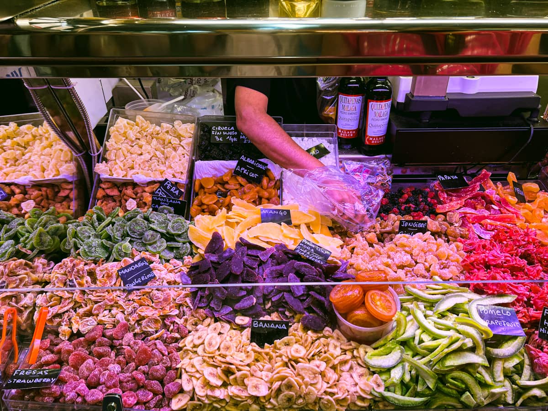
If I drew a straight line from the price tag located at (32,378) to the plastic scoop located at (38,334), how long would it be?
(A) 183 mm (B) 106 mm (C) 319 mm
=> (B) 106 mm
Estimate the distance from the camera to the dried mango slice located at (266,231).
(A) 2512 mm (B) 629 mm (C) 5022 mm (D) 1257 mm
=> (D) 1257 mm
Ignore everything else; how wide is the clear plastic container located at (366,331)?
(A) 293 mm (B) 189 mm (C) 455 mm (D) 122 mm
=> (D) 122 mm
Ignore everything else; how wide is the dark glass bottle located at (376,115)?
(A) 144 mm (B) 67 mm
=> (B) 67 mm
